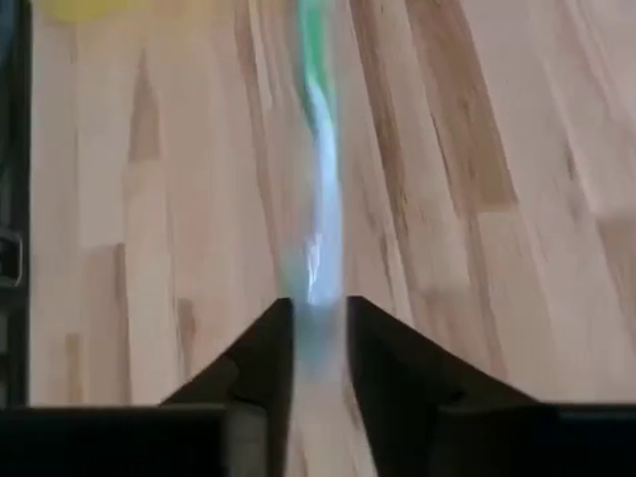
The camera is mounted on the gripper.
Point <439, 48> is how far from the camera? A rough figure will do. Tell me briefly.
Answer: Point <439, 48> has a depth from the camera of 0.35 m.
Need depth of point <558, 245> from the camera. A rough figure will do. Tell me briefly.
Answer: The estimated depth of point <558, 245> from the camera is 0.30 m.
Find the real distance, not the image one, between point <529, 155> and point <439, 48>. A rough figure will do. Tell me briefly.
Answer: The Euclidean distance from point <529, 155> to point <439, 48> measures 0.11 m.
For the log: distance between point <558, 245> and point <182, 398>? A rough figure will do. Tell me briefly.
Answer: The distance separating point <558, 245> and point <182, 398> is roughly 0.31 m.
